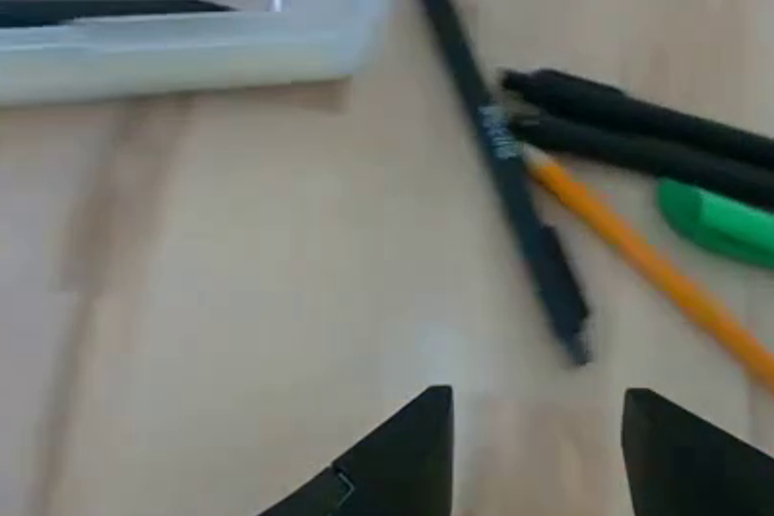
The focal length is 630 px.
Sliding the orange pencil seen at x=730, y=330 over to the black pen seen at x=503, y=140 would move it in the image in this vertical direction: up.
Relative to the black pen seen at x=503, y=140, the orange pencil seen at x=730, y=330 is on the right in the image.
